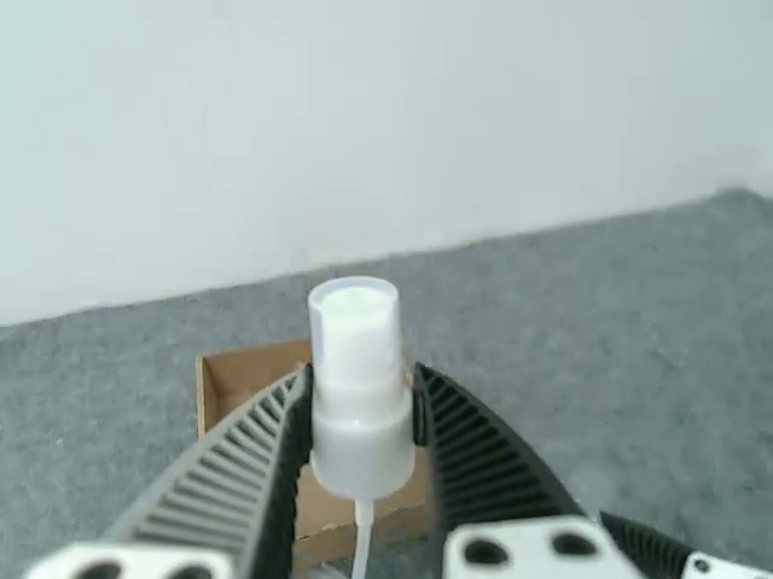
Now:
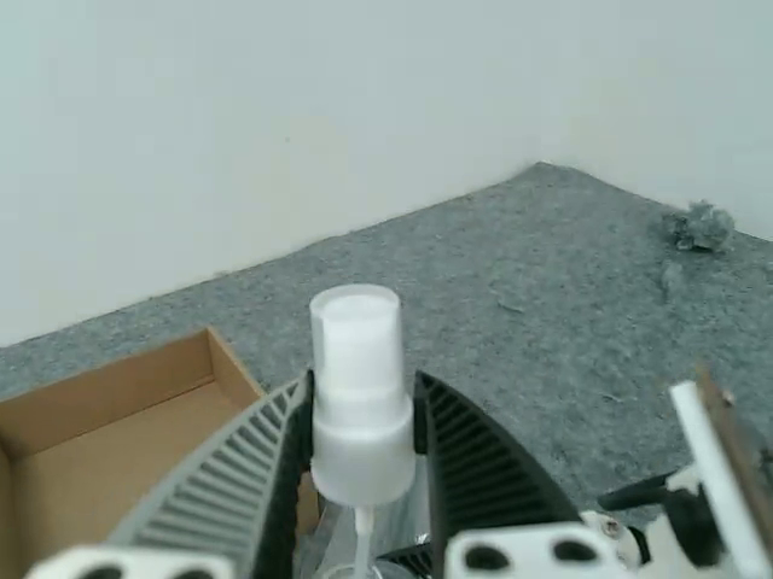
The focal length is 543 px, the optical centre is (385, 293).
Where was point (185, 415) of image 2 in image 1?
hidden
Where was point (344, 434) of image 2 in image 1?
moved
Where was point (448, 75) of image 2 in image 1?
[667, 88]
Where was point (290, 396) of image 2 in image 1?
on the gripper
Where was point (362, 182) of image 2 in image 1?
[543, 185]
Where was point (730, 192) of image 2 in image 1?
out of view
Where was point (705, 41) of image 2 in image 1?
out of view
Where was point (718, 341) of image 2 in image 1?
out of view
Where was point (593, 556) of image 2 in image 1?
on the gripper
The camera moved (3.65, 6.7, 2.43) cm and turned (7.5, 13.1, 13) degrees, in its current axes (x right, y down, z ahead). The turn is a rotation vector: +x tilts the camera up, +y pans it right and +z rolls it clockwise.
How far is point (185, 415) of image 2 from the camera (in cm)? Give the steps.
Match in image 1: hidden, so can't triangulate
Depth by eye ≈ 42.2 cm
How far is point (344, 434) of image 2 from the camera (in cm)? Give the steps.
Match in image 1: it moved, so can't triangulate
Depth by eye ≈ 11.8 cm
